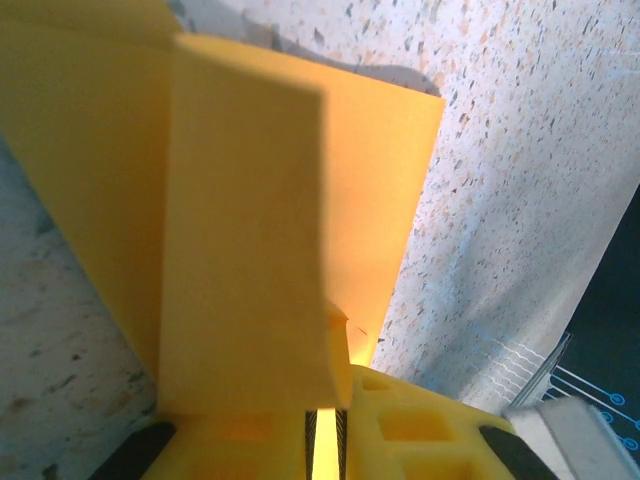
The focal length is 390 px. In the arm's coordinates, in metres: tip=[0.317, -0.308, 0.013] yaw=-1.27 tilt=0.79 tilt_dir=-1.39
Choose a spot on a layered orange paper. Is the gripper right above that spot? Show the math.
Layered orange paper: pixel (230, 185)
Spot straight below the gripper: (312, 372)
Error right in the picture ≈ -0.020 m
Error up in the picture ≈ 0.058 m
Picture right, in the arm's axes = (cos(yaw), sin(yaw)) = (cos(-1.27), sin(-1.27)) = (0.296, -0.955)
Picture up, in the arm's axes = (-sin(yaw), cos(yaw)) = (0.955, 0.296)
Move = error right × picture right + error up × picture up = -0.020 × (0.296, -0.955) + 0.058 × (0.955, 0.296) = (0.049, 0.036) m
Target = tip + move = (0.317, -0.308) + (0.049, 0.036) = (0.366, -0.272) m
Distance to move = √(0.049² + 0.036²) = 0.061 m
Lined up (within 0.02 m)? 0.061 ≥ 0.02, so no
